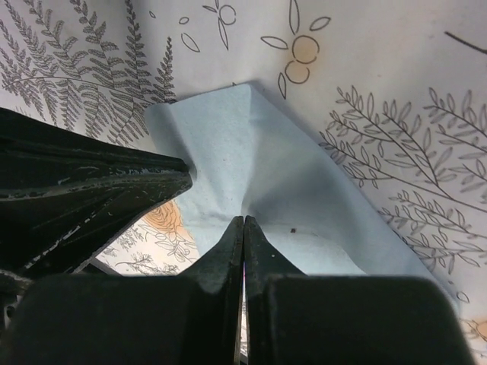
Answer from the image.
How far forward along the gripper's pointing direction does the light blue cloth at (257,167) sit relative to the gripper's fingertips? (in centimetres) 1.2 cm
